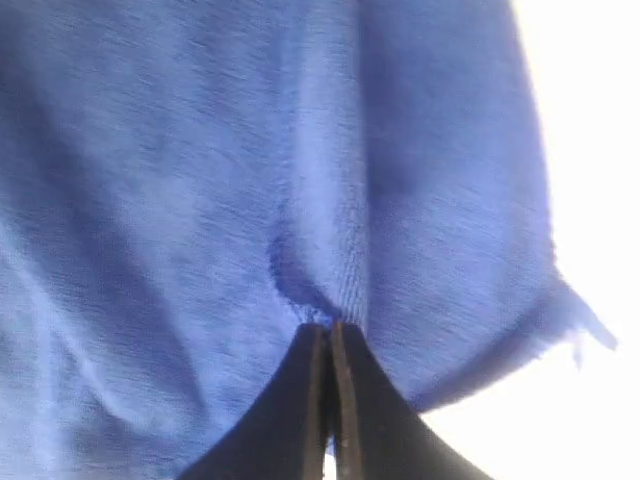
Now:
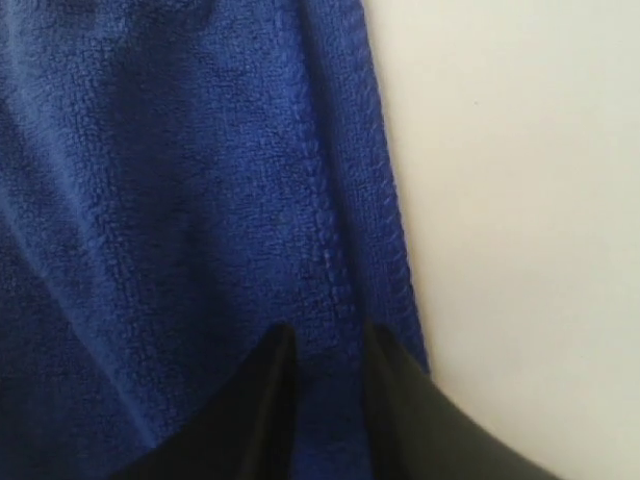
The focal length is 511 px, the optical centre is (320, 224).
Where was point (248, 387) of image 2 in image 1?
on the gripper
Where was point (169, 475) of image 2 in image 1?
on the gripper
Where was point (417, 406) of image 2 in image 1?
on the gripper
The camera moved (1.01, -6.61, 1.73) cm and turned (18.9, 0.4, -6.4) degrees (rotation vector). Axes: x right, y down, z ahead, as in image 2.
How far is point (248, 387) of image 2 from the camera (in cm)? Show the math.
Match in image 1: it moves with the camera, so can't triangulate
Estimated depth ≈ 9.9 cm
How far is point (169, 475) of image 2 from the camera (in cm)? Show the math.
Match in image 1: it moves with the camera, so can't triangulate
Estimated depth ≈ 6.4 cm
